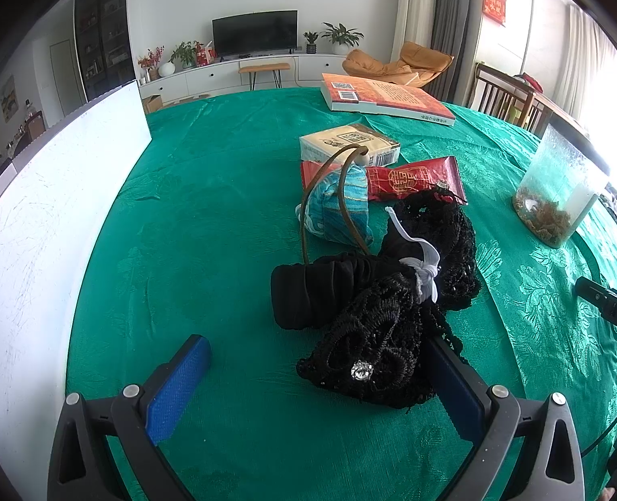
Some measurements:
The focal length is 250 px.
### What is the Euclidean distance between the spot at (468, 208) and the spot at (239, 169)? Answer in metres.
approx. 0.208 metres

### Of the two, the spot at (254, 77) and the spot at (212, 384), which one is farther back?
the spot at (254, 77)

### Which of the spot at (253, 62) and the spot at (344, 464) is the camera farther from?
the spot at (253, 62)

